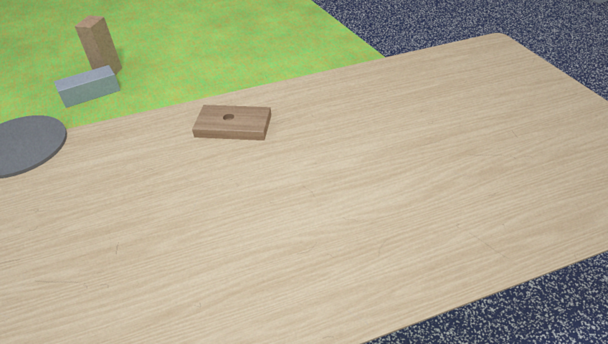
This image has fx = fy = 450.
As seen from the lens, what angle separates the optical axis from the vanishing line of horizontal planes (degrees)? 43
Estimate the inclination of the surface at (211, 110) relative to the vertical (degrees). 90
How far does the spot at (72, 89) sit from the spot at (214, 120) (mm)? 175
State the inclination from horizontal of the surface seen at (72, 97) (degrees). 90
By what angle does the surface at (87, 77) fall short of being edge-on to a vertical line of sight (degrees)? 90
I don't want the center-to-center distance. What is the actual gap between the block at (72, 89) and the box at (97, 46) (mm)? 5
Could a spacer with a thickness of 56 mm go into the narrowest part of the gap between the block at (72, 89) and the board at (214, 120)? Yes.
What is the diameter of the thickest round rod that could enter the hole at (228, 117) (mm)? 12
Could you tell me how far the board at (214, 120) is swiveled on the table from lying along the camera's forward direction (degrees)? 82
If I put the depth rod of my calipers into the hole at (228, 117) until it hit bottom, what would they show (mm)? 6
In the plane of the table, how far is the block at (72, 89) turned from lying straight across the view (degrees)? 32
